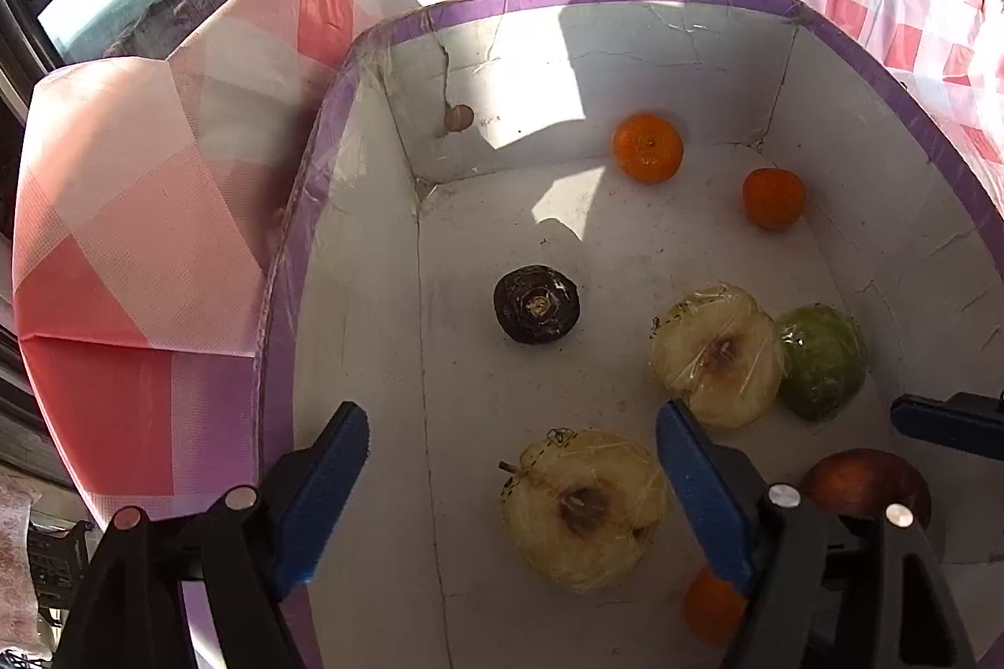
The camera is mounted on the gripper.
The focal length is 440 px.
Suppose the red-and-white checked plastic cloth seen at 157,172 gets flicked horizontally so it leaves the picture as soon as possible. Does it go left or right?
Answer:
Left
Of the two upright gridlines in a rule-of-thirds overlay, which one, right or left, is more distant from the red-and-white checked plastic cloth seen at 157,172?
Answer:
Right
